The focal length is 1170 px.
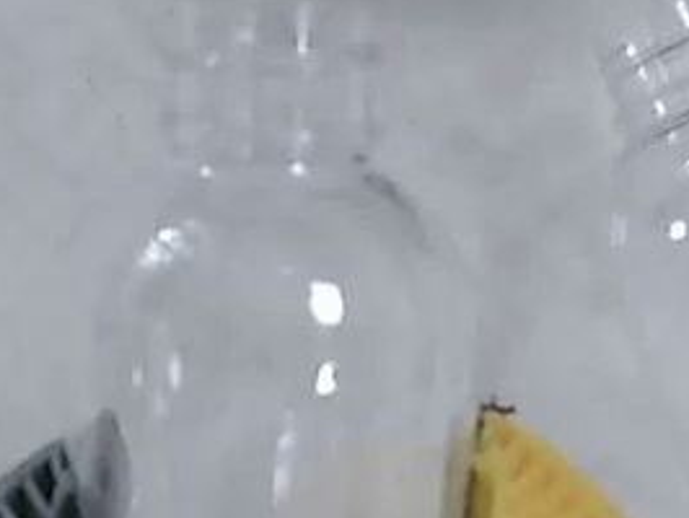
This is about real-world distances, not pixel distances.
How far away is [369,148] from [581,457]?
2.16 inches

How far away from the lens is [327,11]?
0.18 metres

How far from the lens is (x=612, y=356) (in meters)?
0.18

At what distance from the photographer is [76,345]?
170mm

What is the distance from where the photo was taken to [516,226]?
7.01 inches

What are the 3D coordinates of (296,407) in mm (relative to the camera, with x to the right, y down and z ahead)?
(-5, 17, 133)

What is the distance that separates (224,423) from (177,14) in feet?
0.25

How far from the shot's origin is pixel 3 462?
167mm

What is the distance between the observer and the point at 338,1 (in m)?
0.18

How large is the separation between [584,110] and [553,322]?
0.108 feet

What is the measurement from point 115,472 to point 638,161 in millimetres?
95

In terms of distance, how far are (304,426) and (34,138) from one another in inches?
2.76

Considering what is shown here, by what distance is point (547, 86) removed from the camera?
0.18 meters

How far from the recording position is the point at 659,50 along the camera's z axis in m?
0.18

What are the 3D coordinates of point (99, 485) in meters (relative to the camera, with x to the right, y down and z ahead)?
(-0.028, 0.026, 0.130)

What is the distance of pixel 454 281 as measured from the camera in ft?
0.58

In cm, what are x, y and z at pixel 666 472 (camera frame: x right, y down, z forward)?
(4.6, 3.1, 17.5)
